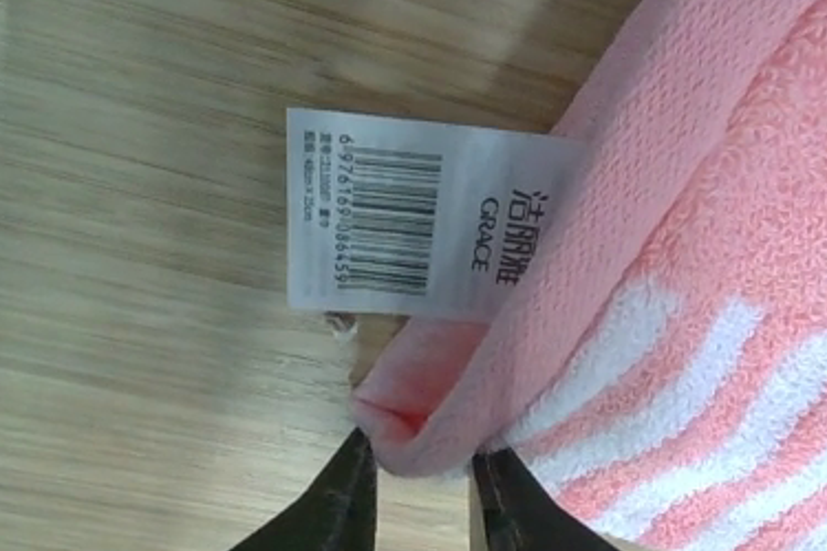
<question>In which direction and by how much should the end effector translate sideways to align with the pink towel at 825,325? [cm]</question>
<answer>It comes to 5.9 centimetres right.</answer>
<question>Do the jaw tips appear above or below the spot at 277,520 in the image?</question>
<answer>The jaw tips appear above the spot at 277,520 in the image.</answer>
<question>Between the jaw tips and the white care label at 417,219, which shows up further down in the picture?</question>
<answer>The jaw tips are further down in the picture.</answer>
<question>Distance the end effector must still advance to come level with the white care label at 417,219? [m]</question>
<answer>Something like 0.008 metres.</answer>
